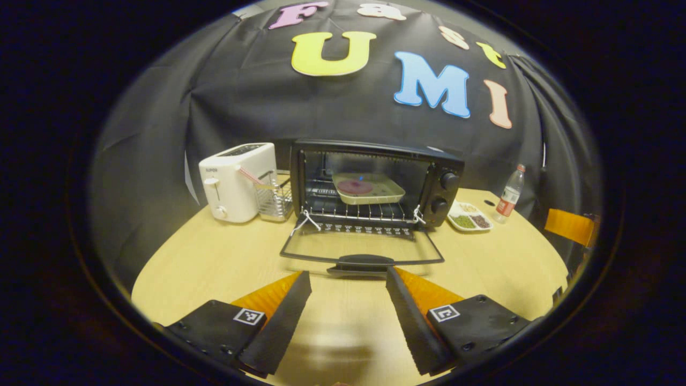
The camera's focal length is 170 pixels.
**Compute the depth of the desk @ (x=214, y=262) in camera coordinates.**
The depth is 242 millimetres.

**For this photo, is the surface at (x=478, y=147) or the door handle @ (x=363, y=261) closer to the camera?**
Should be the door handle @ (x=363, y=261).

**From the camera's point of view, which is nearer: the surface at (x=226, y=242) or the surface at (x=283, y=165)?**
Pretty sure it's the surface at (x=226, y=242).

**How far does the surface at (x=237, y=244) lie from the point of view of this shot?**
306 millimetres.

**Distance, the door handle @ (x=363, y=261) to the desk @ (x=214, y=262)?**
Approximately 286 millimetres.

